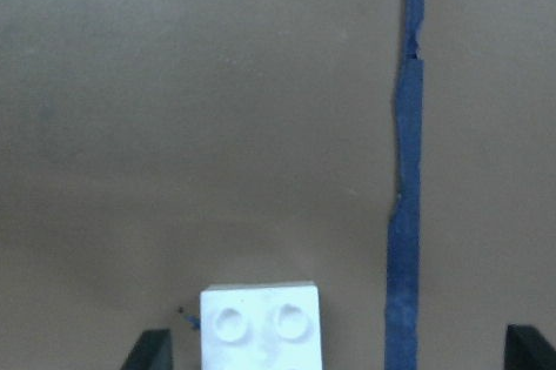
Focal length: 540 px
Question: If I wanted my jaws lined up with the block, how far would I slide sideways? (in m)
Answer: Left: 0.021 meters.

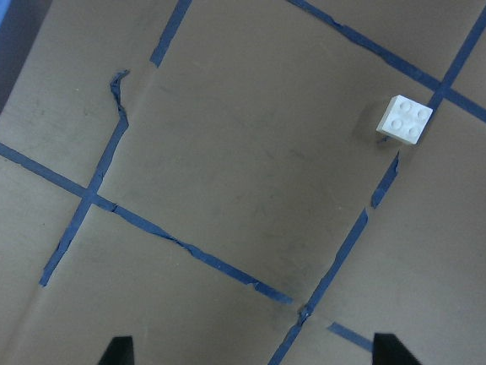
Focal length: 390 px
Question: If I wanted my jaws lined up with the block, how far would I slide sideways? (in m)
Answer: Right: 0.142 meters.

